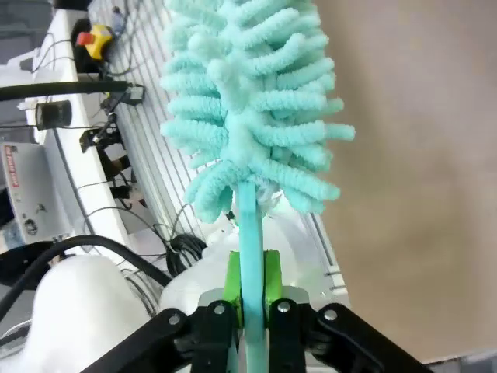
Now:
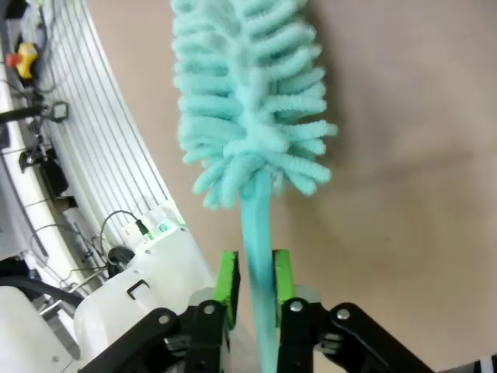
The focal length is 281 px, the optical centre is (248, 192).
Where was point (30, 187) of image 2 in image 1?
[91, 168]
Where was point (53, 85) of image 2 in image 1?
[128, 68]
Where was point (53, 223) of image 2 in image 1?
[113, 205]
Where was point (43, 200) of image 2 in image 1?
[104, 182]
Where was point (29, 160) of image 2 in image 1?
[95, 139]
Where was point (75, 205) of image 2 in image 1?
[138, 191]
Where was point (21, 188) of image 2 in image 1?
[76, 168]
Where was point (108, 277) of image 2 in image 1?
[165, 266]
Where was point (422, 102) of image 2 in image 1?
out of view
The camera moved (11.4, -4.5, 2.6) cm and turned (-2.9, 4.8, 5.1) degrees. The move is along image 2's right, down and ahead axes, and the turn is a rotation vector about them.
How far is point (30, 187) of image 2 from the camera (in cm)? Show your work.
Match in image 1: (91, 168)
Lens distortion: too large to triangulate
Depth by eye ≈ 60.6 cm
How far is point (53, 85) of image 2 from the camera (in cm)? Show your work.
Match in image 1: (128, 68)
Lens distortion: too large to triangulate
Depth by eye ≈ 57.5 cm
